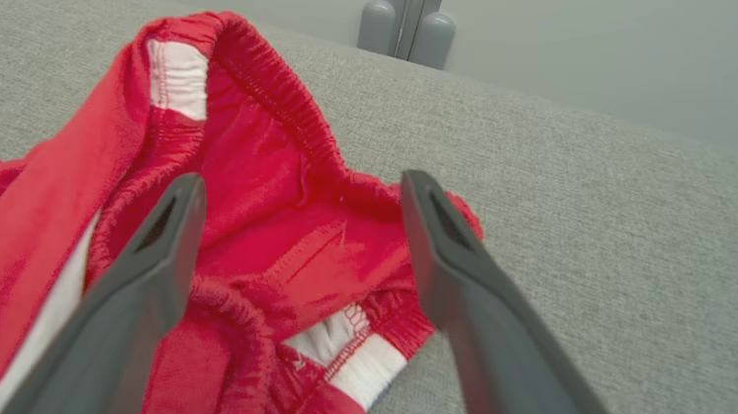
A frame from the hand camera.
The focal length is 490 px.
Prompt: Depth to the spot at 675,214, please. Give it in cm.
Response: Around 26.6 centimetres.

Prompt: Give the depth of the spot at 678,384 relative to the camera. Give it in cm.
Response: Around 20.6 centimetres.

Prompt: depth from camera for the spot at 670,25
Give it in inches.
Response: Around 19.5 inches.

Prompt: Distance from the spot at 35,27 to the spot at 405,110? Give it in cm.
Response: Around 24.0 centimetres.

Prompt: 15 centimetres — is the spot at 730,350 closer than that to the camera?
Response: Nope.

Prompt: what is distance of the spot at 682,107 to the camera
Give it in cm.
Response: Around 55.7 centimetres.

